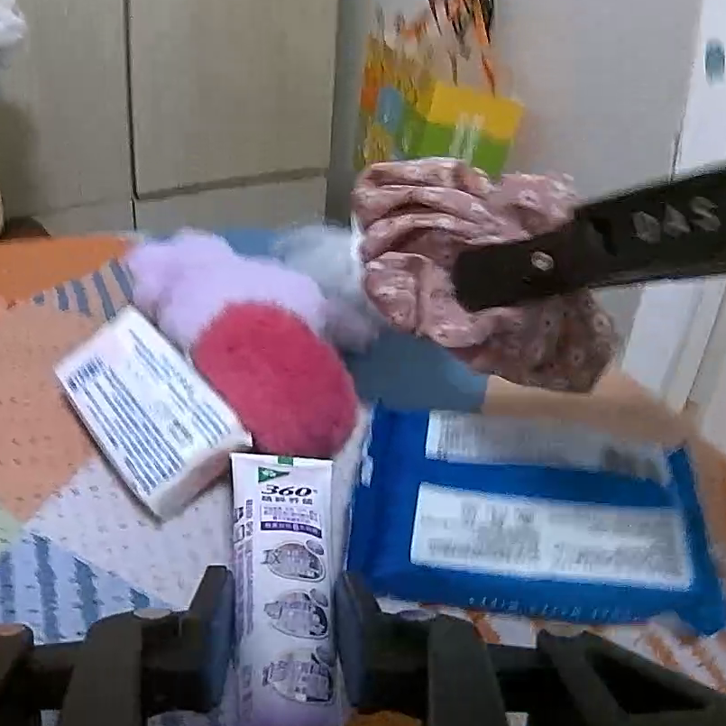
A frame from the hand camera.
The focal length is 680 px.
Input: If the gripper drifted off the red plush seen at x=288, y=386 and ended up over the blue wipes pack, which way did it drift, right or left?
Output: Right
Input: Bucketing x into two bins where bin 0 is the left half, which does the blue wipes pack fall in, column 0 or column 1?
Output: Column 1
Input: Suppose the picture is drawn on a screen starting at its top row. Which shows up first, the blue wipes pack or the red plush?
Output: The red plush
